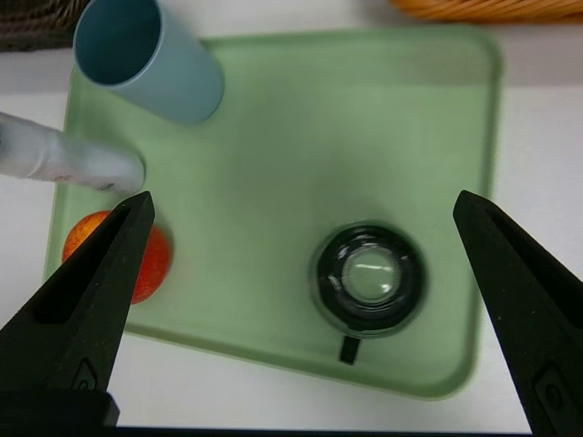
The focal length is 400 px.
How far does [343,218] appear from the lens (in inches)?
12.37

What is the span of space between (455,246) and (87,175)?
0.281 meters

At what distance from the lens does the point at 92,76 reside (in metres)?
0.264

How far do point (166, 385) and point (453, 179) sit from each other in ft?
0.943

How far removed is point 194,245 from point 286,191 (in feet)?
0.310

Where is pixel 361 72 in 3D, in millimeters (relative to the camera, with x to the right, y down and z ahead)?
(56, -119, 326)

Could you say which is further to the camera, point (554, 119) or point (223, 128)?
point (223, 128)

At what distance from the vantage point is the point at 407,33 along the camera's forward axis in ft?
1.033

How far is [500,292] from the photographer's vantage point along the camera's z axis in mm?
103

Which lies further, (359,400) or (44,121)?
(44,121)

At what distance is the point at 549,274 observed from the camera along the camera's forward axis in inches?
3.74

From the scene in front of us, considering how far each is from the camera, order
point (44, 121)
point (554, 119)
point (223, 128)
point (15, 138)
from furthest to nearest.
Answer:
point (44, 121) > point (223, 128) > point (554, 119) > point (15, 138)

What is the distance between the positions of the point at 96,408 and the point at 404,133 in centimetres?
29.4

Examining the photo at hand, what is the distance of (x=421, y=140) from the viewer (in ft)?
1.010

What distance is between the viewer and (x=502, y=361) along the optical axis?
0.907 ft

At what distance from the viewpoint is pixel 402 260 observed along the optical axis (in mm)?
281

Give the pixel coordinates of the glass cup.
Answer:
(368, 278)

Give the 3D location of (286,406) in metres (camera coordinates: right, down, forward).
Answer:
(-0.004, 0.147, 0.307)
